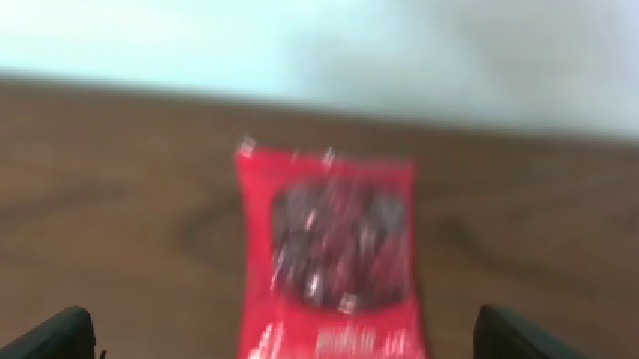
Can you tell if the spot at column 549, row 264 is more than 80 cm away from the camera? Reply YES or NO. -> NO.
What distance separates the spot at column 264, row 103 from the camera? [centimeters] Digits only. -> 33.4
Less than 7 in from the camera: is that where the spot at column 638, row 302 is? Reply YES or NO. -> NO.
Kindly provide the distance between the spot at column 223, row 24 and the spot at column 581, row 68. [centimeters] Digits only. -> 22.9
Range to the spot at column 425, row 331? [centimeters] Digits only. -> 28.9
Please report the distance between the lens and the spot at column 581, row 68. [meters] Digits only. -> 0.322
